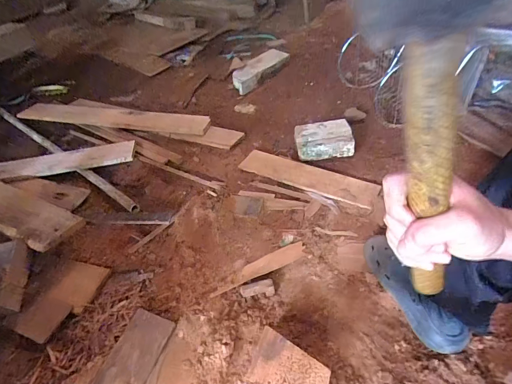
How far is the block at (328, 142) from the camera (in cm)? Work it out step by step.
Opposite edges: (295, 145), (353, 136)
True size ≈ 18.3 cm
Size in pixels = √((353 − 295)² + (145 − 136)²) = 59 px
Focal length ≈ 340 px
Distance = focal length × true size ÷ size in pixels = 340 × 18.3 ÷ 59 = 105.5 cm
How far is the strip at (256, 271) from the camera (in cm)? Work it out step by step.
Opposite edges: (209, 294), (304, 253)
True size ≈ 23.7 cm
Size in pixels = √((304 − 209)² + (294 − 253)²) = 103 px
Distance = focal length × true size ÷ size in pixels = 340 × 23.7 ÷ 103 = 78.2 cm
